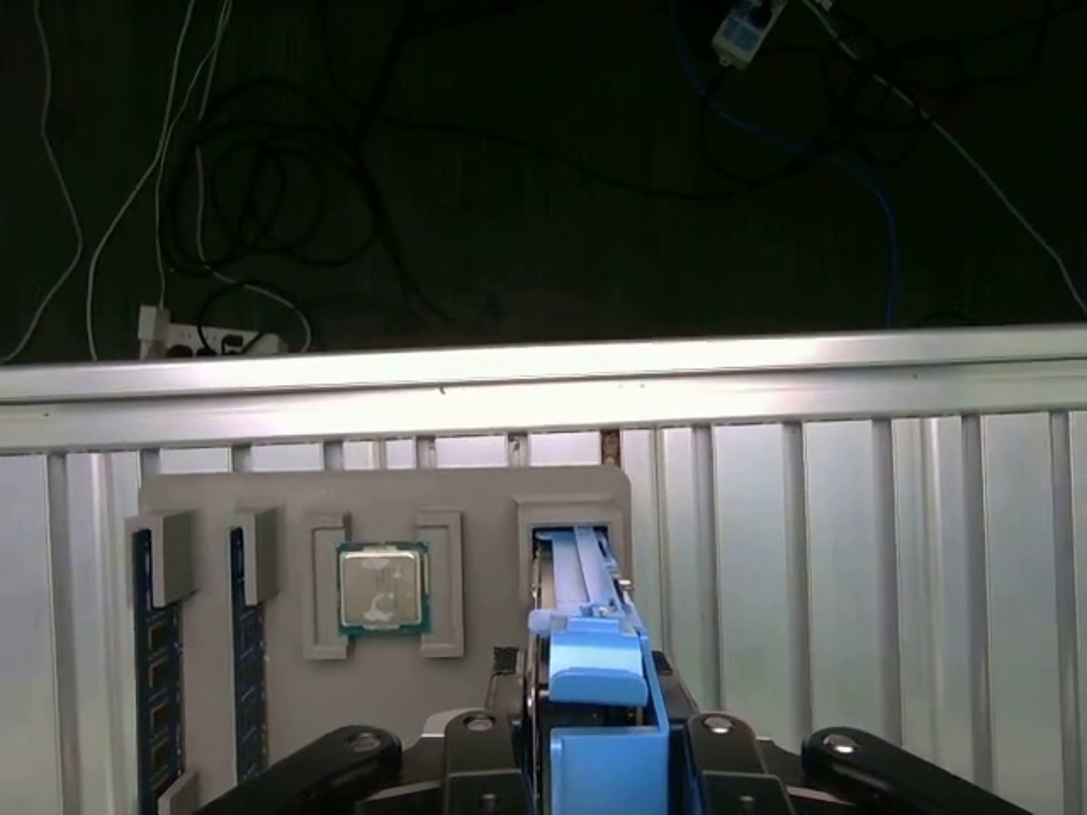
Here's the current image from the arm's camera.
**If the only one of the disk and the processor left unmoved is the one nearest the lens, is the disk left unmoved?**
yes

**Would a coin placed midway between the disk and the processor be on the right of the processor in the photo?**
yes

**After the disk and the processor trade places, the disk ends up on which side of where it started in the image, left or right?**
left

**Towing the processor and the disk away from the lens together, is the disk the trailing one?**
yes

